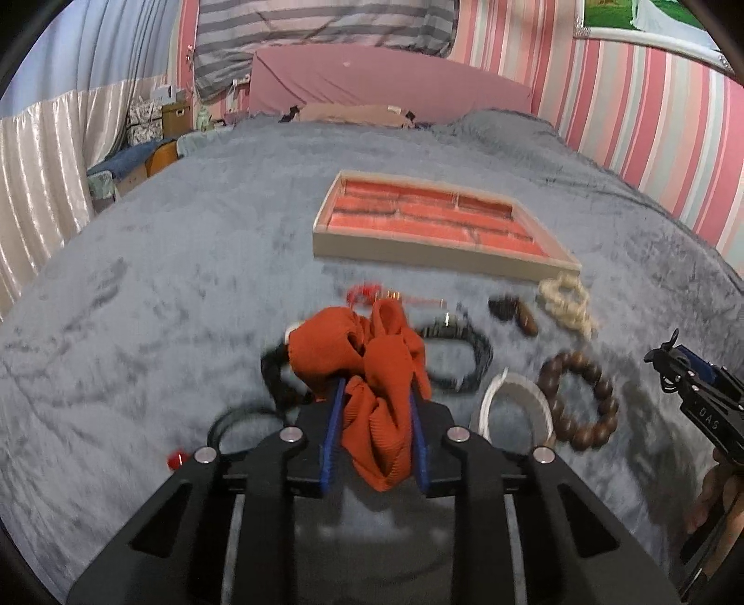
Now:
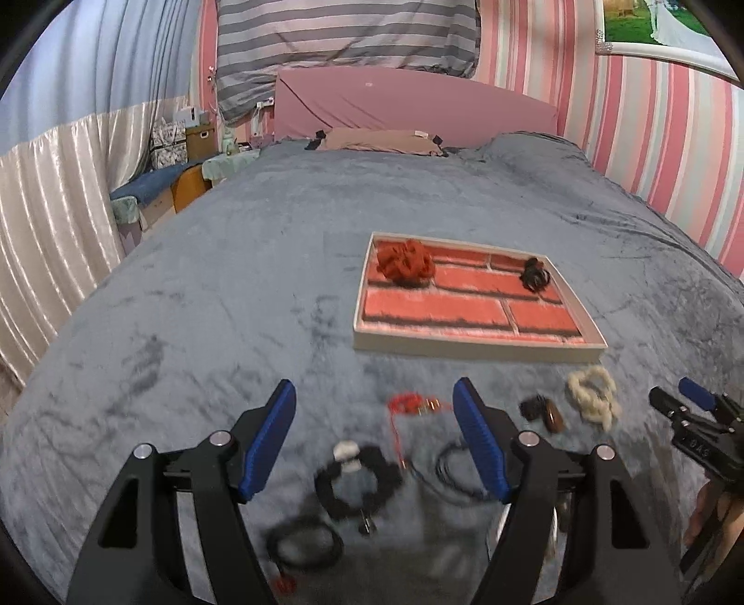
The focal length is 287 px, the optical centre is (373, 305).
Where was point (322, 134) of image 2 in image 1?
[296, 109]
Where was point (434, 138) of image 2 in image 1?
[406, 114]
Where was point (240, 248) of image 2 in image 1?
[210, 190]
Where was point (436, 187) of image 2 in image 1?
[405, 149]
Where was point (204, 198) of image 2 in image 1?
[178, 162]
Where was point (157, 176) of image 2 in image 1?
[133, 151]
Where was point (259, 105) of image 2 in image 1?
[235, 82]
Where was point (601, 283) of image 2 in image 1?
[570, 229]
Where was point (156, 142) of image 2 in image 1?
[132, 120]
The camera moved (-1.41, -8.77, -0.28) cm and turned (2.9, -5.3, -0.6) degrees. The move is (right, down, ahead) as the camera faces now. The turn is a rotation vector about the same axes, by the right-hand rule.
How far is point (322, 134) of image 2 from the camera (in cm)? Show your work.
Match in image 1: (296, 109)
Lens distortion: too large to triangulate
Estimated depth: about 157.4 cm
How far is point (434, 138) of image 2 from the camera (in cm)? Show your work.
Match in image 1: (406, 114)
Lens distortion: too large to triangulate
Estimated depth: about 160.0 cm
